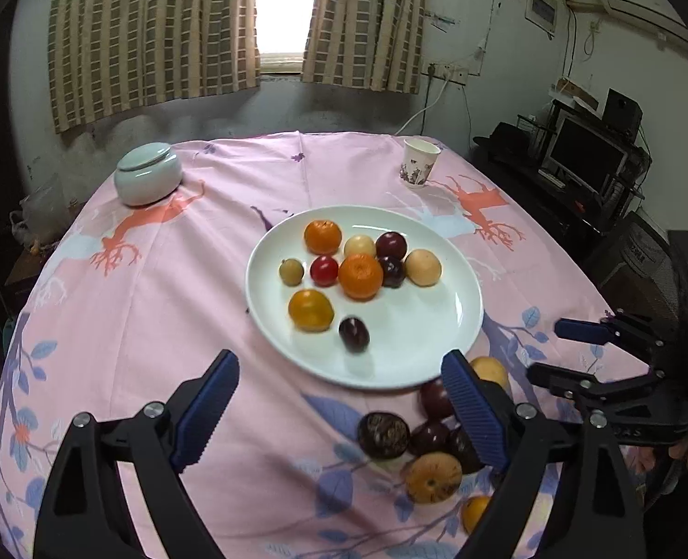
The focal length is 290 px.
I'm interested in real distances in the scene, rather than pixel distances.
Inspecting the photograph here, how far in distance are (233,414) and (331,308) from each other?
0.428 feet

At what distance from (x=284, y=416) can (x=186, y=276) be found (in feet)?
0.66

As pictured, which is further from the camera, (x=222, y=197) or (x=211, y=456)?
(x=222, y=197)

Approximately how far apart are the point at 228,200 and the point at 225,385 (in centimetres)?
38.1

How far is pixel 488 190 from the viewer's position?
0.52 meters

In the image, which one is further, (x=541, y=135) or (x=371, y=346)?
(x=541, y=135)

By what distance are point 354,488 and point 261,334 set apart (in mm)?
165

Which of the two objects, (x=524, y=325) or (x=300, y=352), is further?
(x=524, y=325)

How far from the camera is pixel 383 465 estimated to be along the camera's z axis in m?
0.19

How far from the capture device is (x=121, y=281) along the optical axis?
281mm

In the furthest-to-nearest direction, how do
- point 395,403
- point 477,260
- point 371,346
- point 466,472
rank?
point 477,260
point 371,346
point 395,403
point 466,472

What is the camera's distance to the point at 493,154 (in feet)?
3.68

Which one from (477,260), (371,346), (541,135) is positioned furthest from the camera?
(541,135)

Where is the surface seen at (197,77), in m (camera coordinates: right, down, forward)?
(-0.471, -0.653, 0.659)

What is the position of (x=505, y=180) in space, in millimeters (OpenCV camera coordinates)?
(718, -436, 1064)

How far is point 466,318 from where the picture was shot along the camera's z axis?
0.922 feet

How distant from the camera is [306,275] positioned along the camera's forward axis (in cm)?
31.9

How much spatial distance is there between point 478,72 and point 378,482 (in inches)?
60.36

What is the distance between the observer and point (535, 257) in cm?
38.9

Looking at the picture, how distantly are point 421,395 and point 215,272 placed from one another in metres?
0.26

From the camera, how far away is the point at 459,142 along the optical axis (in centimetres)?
123.6

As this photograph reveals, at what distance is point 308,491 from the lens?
17.0cm

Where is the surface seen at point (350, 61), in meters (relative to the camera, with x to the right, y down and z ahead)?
(0.026, -0.754, 0.777)
